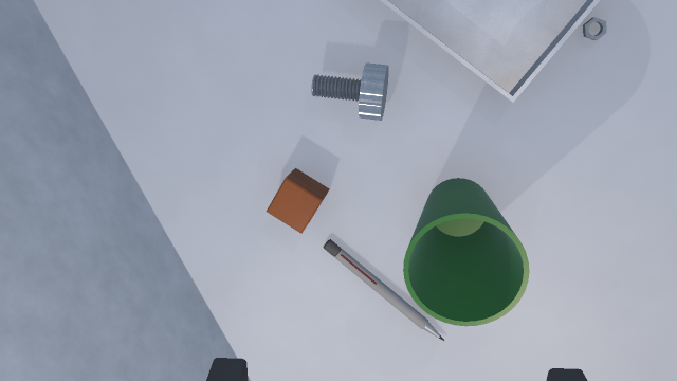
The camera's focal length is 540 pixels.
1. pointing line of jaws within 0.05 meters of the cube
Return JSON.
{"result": false}
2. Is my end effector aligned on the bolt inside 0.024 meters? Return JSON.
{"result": true}
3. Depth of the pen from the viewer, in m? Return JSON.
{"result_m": 0.427}
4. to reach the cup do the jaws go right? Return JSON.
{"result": true}
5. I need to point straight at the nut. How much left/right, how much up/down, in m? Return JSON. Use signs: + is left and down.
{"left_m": -0.152, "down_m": -0.028}
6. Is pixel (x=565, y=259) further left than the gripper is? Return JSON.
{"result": false}
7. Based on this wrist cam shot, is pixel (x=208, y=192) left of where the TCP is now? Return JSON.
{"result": true}
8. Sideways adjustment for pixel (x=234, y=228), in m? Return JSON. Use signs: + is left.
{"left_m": 0.106}
